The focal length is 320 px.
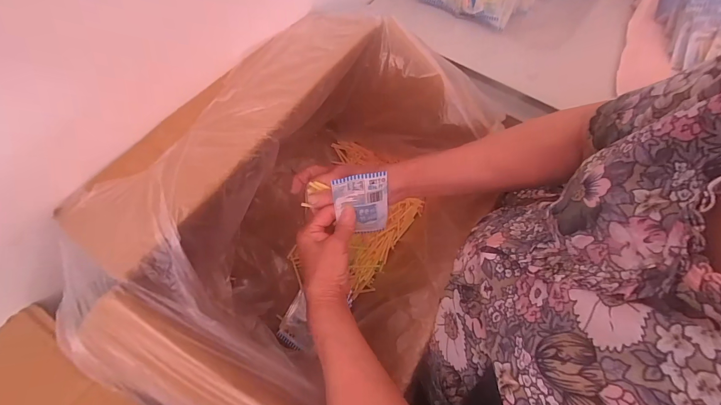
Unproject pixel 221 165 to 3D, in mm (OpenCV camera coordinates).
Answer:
(-123, -33, 285)

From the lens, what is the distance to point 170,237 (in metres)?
0.258

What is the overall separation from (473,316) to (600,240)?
0.408 ft

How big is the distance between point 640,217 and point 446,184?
200 millimetres

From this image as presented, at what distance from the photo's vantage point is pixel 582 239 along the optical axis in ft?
0.750

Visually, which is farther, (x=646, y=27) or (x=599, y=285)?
(x=646, y=27)

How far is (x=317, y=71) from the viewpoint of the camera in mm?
348

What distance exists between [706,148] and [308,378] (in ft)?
1.220

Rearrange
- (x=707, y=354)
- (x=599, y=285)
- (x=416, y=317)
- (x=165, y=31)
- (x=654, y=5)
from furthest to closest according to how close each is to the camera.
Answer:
(x=654, y=5), (x=165, y=31), (x=416, y=317), (x=599, y=285), (x=707, y=354)

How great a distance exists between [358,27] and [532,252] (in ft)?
1.029

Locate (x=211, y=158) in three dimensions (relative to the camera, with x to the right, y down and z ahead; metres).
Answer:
(-0.132, -0.039, 0.287)

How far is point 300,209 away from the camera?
581 mm

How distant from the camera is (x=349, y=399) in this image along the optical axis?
10.85 inches

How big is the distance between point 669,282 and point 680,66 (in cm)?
57.0

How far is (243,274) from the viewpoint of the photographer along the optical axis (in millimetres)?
496

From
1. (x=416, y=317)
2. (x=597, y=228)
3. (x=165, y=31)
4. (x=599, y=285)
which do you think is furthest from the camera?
(x=165, y=31)

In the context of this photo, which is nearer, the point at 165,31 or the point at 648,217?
the point at 648,217

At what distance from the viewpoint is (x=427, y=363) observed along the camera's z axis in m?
0.344

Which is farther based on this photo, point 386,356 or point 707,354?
point 386,356

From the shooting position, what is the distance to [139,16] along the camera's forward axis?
434 mm

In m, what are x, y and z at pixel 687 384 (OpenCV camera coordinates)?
(0.141, 0.079, 0.140)

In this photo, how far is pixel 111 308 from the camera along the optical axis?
0.242m

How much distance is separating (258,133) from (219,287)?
0.182m
